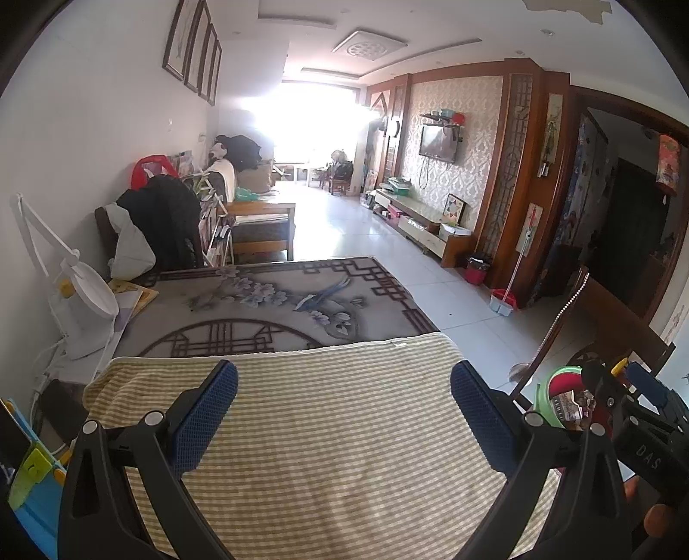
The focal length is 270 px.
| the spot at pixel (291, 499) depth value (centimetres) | 24 |
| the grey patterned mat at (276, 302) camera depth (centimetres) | 59 |
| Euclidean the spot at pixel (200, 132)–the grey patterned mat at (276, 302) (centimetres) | 229 |
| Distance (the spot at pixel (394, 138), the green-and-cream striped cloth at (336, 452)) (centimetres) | 434 |
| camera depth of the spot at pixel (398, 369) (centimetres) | 46 |
